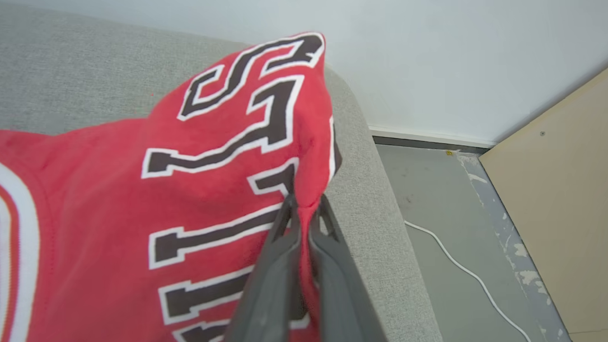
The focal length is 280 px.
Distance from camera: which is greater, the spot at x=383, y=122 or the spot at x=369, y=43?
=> Comparing the spot at x=383, y=122 with the spot at x=369, y=43, the object at greater depth is the spot at x=383, y=122.
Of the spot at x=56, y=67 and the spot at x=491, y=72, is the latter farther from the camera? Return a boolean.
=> true
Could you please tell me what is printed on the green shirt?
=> The shirt is actually red, and it has dark block letters with white outlines printed on it.
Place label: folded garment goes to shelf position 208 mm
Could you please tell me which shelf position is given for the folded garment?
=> The folded garment goes to shelf position 208 mm.
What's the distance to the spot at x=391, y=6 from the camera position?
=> Along the camera's viewing axis, the spot at x=391, y=6 is 18.7 inches out.
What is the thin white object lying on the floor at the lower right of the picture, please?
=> A white cable or cord
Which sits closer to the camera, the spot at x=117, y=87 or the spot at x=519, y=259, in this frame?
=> Depth-wise, of the spot at x=117, y=87 and the spot at x=519, y=259, the nearer is the spot at x=117, y=87.
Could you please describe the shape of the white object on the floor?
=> Long, thin and gently curved
